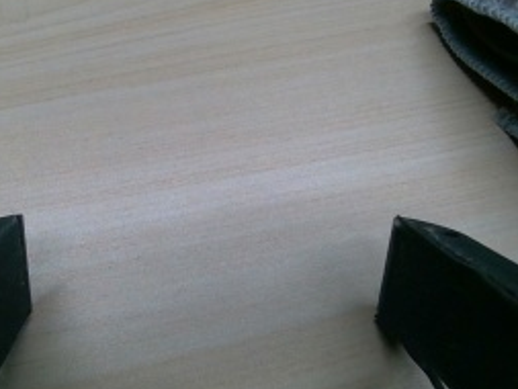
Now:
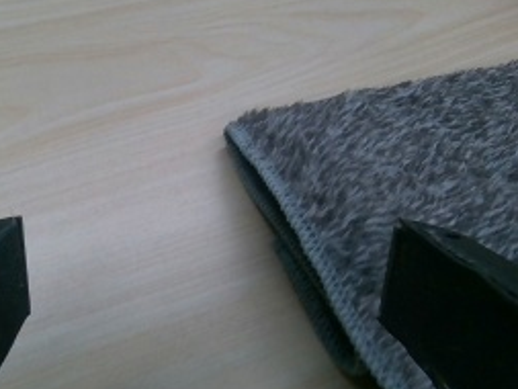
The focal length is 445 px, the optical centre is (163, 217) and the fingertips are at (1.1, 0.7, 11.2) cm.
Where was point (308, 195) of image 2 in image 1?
out of view
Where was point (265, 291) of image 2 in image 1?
[490, 165]
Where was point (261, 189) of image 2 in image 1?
[489, 53]
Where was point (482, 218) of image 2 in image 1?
out of view
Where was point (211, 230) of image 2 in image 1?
[420, 100]
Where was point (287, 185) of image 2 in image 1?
out of view
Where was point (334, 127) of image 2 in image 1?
out of view
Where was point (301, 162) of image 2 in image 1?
out of view
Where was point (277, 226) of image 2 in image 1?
[511, 92]
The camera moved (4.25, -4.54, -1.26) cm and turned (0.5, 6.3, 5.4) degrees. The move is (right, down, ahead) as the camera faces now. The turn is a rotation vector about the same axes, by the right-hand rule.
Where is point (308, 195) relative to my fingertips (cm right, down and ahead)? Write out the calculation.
Same point in image 1: out of view, so can't triangulate
Depth by eye ≈ 13.2 cm
Right of the camera = (x − centre x) × depth / focal length = (308 − 163) × 13.2 / 445 = 4.3 cm
Down from the camera = (y − centre y) × depth / focal length = (195 − 217) × 13.2 / 445 = -0.7 cm
From the fingertips = (right, down, depth) − fingertips = (4.3, -0.7, 13.2) − (1.1, 0.7, 11.2) = (3.2, -1.4, 2.0) cm
If I closed now, would that point be between the fingertips? no
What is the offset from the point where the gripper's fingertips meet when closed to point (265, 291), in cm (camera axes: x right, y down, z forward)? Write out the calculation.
Same point in image 1: (490, 165)
Lens distortion: small
Without the rotation = (490, 165) rotated by (-0.5, -6.3, -5.4) degrees = (414, 146)
Shift in x = 414 − 265 = 149 px
Pixels from centre = 414 − 163 = 251 px
Depth = (focal length × move right − pixels from centre × move ahead) / shift = (445 × 4.25 − 251 × (-1.26)) / 149 = (1891.25 − (-316.26)) / 149 = 2207.51 / 149 = 14.8 cm
Right of the camera = (x − centre x) × depth / focal length = (265 − 163) × 14.8 / 445 = 3.4 cm
Down from the camera = (y − centre y) × depth / focal length = (291 − 217) × 14.8 / 445 = 2.5 cm
From the fingertips = (right, down, depth) − fingertips = (3.4, 2.5, 14.8) − (1.1, 0.7, 11.2) = (2.3, 1.8, 3.6) cm
If I closed now, would that point be between the fingertips? no
